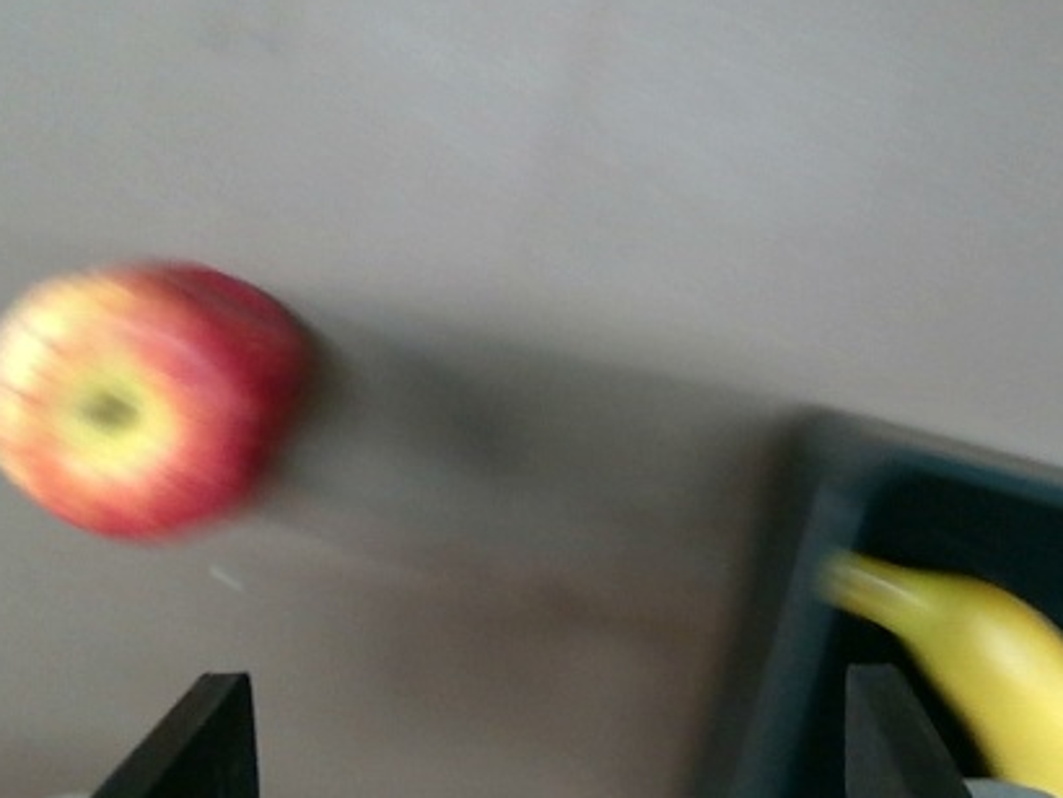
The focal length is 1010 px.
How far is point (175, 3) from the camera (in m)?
0.282
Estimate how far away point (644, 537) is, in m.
0.303
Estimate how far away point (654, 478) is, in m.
0.301
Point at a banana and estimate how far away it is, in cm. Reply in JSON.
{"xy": [1002, 674], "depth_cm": 27.4}
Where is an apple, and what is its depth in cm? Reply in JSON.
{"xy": [133, 402], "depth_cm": 23.2}
